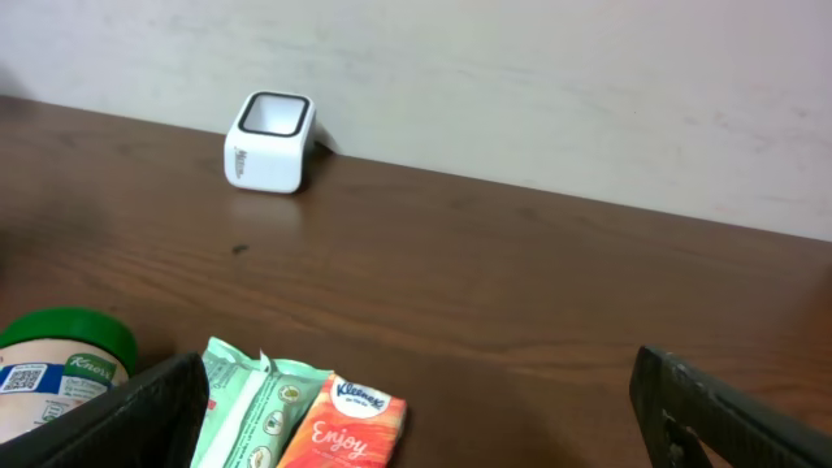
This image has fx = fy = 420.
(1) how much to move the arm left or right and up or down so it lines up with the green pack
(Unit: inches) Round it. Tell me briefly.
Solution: Move 3in left and 4in down.
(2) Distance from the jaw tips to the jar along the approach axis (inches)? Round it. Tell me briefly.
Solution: 4in in the pointing direction.
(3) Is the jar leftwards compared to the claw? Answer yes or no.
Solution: Yes
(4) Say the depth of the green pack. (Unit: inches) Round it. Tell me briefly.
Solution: Depth: 9in.
